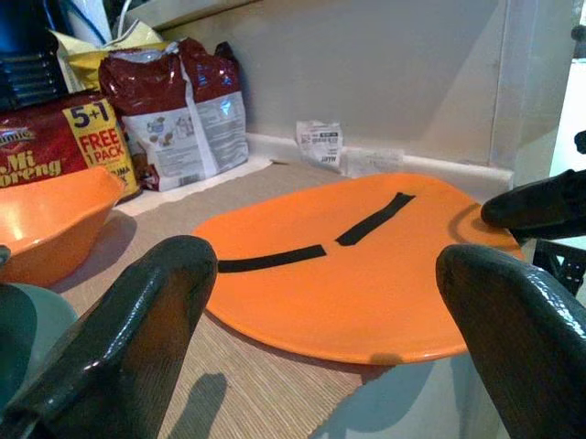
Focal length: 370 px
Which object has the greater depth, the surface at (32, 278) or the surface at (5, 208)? The surface at (5, 208).
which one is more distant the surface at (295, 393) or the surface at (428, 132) The surface at (428, 132).
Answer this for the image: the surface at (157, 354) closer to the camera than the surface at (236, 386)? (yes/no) Yes.
